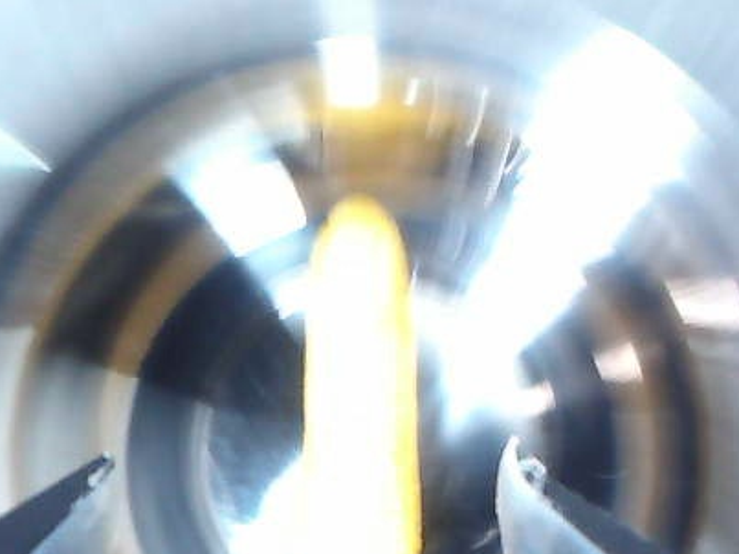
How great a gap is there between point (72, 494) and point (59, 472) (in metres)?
0.15

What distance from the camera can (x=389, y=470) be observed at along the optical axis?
267mm

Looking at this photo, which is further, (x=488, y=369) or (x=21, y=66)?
(x=21, y=66)

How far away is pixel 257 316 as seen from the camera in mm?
309

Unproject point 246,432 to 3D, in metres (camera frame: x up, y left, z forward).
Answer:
(-0.059, 0.046, 0.308)

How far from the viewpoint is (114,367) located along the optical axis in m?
0.28

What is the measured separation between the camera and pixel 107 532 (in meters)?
0.10

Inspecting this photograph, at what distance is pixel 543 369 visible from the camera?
0.32 metres

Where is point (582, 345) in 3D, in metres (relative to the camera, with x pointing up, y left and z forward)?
(-0.026, -0.080, 0.316)

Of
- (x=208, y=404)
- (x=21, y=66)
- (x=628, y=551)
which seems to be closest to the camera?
(x=628, y=551)

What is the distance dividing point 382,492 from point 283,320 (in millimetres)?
79

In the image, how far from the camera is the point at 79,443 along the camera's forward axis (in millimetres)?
259

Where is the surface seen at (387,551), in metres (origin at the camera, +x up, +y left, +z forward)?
(-0.087, -0.006, 0.259)

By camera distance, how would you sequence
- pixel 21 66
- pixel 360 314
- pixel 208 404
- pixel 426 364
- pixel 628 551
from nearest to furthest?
pixel 628 551 → pixel 360 314 → pixel 208 404 → pixel 426 364 → pixel 21 66

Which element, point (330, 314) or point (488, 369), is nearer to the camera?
point (330, 314)

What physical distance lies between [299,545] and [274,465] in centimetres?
4.7

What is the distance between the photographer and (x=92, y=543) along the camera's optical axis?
0.10 m

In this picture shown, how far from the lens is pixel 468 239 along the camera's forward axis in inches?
12.49

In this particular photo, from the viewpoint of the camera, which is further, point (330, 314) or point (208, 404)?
point (208, 404)

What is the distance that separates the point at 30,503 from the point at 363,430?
0.17 m

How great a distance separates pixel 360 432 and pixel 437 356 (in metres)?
0.07

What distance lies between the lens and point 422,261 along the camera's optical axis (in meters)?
0.32

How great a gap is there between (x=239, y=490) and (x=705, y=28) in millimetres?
269
